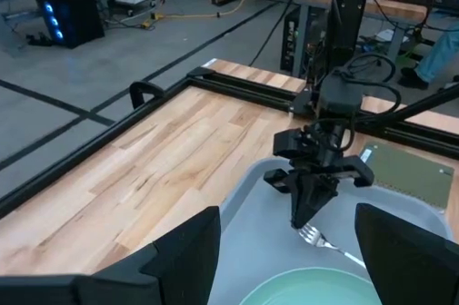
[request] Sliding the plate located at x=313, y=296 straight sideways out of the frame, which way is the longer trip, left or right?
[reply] left
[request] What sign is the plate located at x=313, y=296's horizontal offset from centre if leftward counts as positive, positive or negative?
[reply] negative
